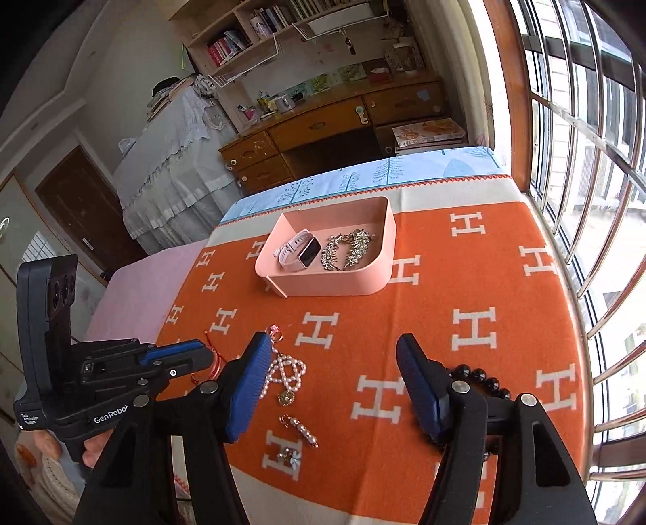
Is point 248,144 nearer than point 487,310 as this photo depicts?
No

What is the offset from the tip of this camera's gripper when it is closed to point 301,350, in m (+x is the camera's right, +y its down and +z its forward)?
(-0.038, 0.046, 0.143)

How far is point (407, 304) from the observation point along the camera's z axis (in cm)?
25.5

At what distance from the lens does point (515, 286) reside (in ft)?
0.690

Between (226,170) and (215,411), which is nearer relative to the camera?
(215,411)

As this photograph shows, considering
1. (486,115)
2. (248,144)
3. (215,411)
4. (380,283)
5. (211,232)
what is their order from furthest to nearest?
1. (211,232)
2. (248,144)
3. (486,115)
4. (380,283)
5. (215,411)

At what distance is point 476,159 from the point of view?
0.364 meters

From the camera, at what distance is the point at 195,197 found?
1.333 metres

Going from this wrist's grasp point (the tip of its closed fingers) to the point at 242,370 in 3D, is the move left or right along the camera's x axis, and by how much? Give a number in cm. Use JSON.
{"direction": "left", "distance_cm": 3.6}

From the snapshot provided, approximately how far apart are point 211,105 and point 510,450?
173.8 centimetres

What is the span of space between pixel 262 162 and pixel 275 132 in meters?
0.206

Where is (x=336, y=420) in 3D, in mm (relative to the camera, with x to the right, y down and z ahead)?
(3, 136, 208)

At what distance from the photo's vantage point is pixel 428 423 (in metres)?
0.064

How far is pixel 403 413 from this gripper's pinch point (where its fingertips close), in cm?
12.0

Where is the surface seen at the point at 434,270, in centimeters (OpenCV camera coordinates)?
(11.5, -0.8, 26.6)

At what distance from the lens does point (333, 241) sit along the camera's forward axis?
1.160ft

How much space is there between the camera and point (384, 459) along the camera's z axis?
0.552ft

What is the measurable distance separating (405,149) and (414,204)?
523 mm

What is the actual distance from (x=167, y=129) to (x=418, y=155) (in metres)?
1.603

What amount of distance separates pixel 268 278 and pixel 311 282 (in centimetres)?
5.7

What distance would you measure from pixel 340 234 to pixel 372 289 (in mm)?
111

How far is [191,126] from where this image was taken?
3.558 ft

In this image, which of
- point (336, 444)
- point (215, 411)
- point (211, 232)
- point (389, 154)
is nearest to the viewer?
point (215, 411)

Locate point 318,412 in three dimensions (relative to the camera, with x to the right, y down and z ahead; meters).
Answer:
(-0.015, 0.134, 0.219)

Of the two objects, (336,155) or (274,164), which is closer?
(274,164)

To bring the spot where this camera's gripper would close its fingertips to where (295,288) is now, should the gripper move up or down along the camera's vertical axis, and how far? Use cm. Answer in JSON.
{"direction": "up", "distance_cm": 2.3}

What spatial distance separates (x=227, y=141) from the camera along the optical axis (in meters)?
1.281
